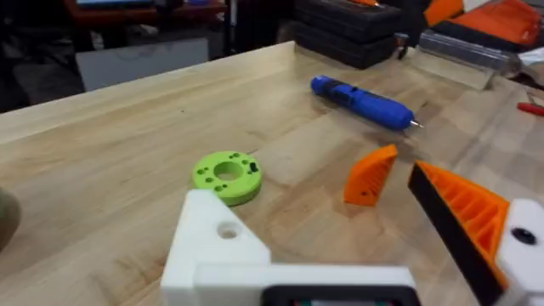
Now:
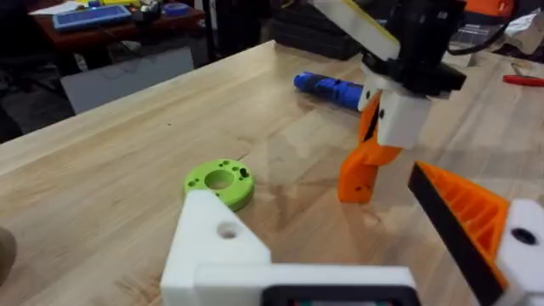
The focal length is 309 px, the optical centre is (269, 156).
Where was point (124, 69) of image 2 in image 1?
[139, 52]
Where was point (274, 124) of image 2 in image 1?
[287, 123]
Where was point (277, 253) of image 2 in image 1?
[278, 253]
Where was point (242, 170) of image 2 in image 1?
[252, 164]
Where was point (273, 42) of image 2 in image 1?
[293, 42]
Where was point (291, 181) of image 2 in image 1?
[298, 181]
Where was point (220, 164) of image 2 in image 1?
[230, 156]
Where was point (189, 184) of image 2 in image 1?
[198, 172]
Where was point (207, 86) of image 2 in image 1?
[223, 78]
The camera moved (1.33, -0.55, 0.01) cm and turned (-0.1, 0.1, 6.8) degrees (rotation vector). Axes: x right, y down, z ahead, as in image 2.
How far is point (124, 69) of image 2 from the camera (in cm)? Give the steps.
In image 1: (139, 52)
Lens distortion: small
With the camera's turn undone = (139, 52) rotated by (0.1, -0.1, -6.8) degrees = (127, 68)
Shift in x = 127 - 124 = 3 px, too small to triangulate
Depth: about 148.3 cm
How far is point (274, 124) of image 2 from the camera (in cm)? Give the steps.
In image 1: (287, 123)
Lens distortion: small
With the camera's turn undone = (287, 123) rotated by (0.1, -0.1, -6.8) degrees = (282, 121)
Shift in x = 282 - 274 = 8 px, too small to triangulate
Depth: about 54.2 cm
